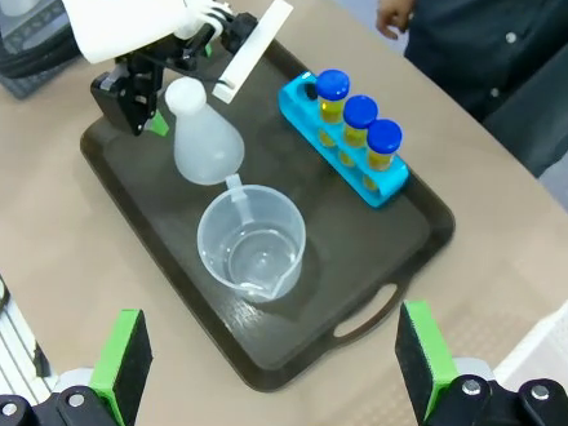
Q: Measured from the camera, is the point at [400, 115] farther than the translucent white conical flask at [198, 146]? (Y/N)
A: Y.
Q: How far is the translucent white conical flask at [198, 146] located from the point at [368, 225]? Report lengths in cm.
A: Roughly 20.7 cm in a straight line.
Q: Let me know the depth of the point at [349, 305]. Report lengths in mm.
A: The camera is 497 mm from the point at [349, 305].
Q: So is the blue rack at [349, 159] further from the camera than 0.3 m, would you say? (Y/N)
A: Y.
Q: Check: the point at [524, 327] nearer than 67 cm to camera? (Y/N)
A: Y.
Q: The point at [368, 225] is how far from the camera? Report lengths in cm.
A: Around 52.3 cm.
